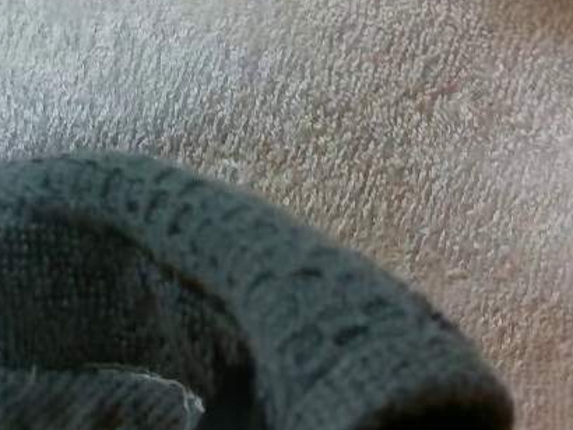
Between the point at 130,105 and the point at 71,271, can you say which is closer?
the point at 71,271

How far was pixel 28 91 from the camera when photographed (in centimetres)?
22.1

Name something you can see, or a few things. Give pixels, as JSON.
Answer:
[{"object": "towel", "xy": [126, 265]}]

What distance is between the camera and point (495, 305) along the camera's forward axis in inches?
8.82

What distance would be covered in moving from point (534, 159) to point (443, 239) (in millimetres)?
32

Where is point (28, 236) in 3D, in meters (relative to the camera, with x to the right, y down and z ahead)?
(-0.049, 0.004, 0.159)

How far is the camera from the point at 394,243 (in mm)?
224

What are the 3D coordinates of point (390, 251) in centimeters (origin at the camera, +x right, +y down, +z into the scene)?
(2.7, 1.0, 22.3)

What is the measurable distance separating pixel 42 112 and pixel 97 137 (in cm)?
1.6

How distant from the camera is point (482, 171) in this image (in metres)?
0.226

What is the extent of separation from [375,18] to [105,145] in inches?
3.11

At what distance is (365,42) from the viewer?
22.6 cm

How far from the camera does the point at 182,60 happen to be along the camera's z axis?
8.80 inches

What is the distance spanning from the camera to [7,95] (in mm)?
221

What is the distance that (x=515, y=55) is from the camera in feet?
0.748

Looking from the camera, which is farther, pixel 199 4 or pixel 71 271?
pixel 199 4

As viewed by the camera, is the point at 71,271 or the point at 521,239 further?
the point at 521,239
